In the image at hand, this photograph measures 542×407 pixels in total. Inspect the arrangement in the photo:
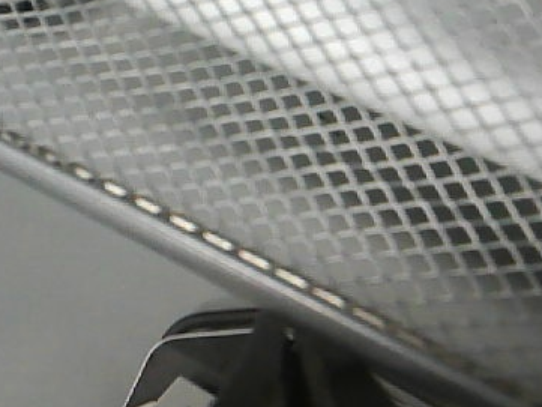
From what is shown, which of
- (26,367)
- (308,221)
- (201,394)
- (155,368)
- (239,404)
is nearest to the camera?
(239,404)

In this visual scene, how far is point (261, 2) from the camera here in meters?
0.205

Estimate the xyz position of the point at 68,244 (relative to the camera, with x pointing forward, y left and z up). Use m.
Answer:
(1.115, 0.301, -0.060)

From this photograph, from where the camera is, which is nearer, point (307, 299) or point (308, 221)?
point (307, 299)

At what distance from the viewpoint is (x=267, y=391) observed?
0.291 ft

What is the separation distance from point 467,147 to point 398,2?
1.72 inches

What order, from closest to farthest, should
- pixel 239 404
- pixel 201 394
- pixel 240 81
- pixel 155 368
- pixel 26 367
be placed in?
1. pixel 239 404
2. pixel 240 81
3. pixel 201 394
4. pixel 155 368
5. pixel 26 367

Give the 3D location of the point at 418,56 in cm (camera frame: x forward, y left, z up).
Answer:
(19.3, -3.9, 3.9)

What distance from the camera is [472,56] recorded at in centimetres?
18.9

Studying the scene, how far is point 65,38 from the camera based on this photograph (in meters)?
0.211

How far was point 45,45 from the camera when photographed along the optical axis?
20.8cm

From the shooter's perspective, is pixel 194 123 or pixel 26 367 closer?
pixel 194 123

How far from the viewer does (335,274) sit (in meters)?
0.171

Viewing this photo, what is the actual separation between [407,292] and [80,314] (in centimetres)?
99.5

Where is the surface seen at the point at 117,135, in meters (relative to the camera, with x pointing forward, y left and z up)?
(0.187, 0.039, 0.017)

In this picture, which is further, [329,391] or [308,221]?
[308,221]

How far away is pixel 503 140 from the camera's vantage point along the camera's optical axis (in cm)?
18.5

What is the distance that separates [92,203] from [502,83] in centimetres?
10.7

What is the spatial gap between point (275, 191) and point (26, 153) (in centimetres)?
6.0

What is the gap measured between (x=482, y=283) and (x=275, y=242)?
0.164 ft

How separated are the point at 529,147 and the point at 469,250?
0.031 metres

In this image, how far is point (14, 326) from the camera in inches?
45.15

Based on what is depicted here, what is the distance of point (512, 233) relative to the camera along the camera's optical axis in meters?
0.184
